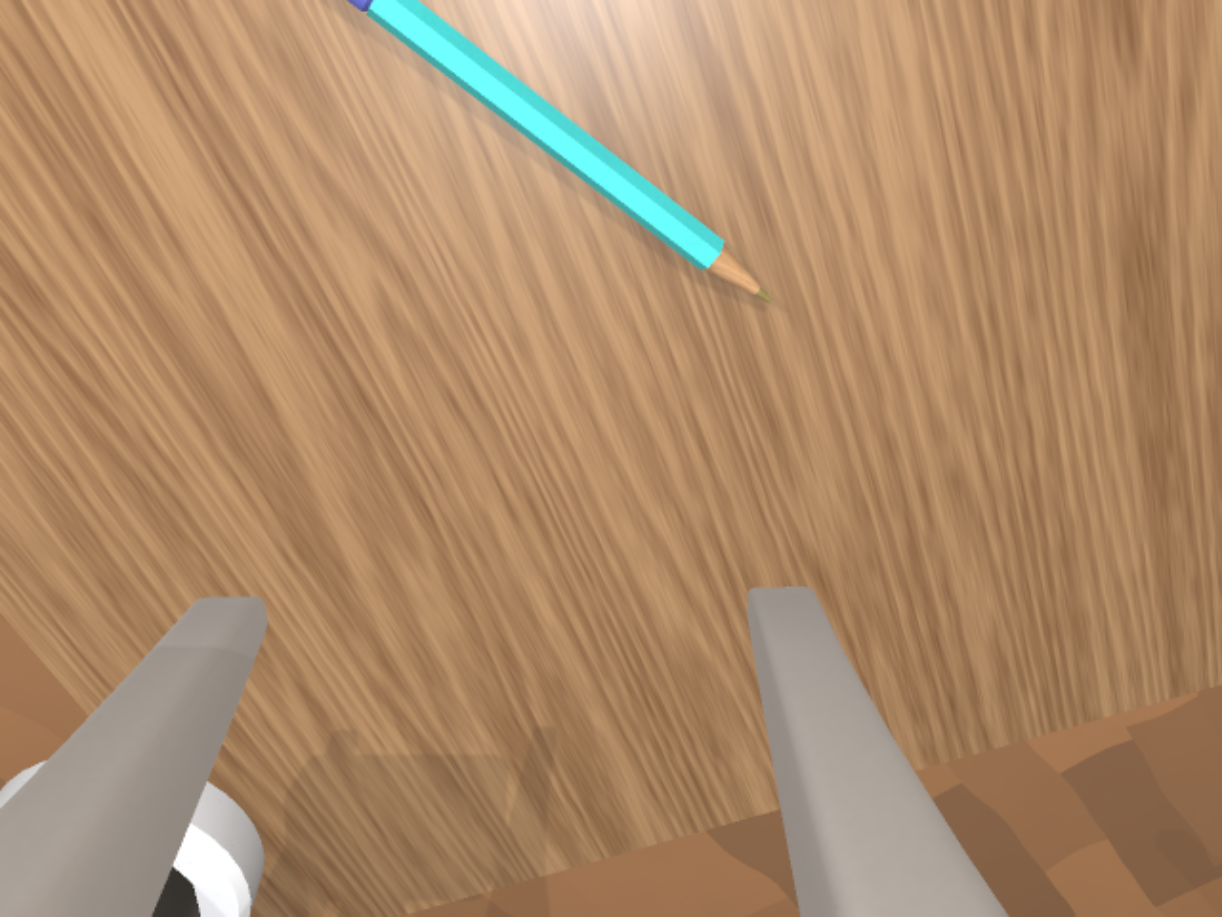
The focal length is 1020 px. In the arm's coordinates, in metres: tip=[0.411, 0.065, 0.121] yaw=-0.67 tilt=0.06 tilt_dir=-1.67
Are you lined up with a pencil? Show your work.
Pencil: at (558, 136)
Going straight down, the gripper lands at: (544, 162)
Error right in the picture ≈ 0.003 m
Error up in the picture ≈ 0.007 m
Picture right, in the arm's axes = (cos(yaw), sin(yaw)) = (cos(-0.67), sin(-0.67)) = (0.784, -0.621)
Picture up, in the arm's axes = (-sin(yaw), cos(yaw)) = (0.621, 0.784)
Move = error right × picture right + error up × picture up = 0.003 × (0.784, -0.621) + 0.007 × (0.621, 0.784) = (0.007, 0.004) m
Target = tip + move = (0.411, 0.065) + (0.007, 0.004) = (0.418, 0.069) m
Length of the move = √(0.007² + 0.004²) = 0.008 m
Lined up (within 0.02 m)? 0.008 < 0.02, so yes
